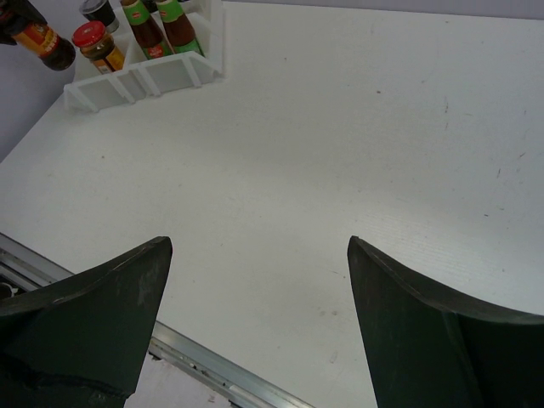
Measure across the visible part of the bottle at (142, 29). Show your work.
Actual size: about 4.6 cm
Edges: (134, 34), (155, 22)
Size in pixels = sqrt((155 - 134)^2 + (34 - 22)^2) = 24 px
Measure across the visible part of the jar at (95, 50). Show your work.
Actual size: about 6.2 cm
Edges: (86, 57), (113, 39)
Size in pixels = sqrt((113 - 86)^2 + (57 - 39)^2) = 32 px
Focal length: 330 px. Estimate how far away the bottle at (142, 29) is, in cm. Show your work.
Depth = focal length * actual size / size in pixels = 330 * 4.6 / 24 = 63.2 cm
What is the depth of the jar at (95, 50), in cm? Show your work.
Depth = focal length * actual size / size in pixels = 330 * 6.2 / 32 = 63.9 cm
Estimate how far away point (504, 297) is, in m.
0.382
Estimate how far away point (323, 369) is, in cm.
39.1
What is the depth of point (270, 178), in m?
0.535
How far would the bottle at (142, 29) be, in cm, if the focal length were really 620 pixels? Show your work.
Depth = focal length * actual size / size in pixels = 620 * 4.6 / 24 = 118.8 cm
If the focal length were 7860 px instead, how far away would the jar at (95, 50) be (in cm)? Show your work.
Depth = focal length * actual size / size in pixels = 7860 * 6.2 / 32 = 1522.9 cm
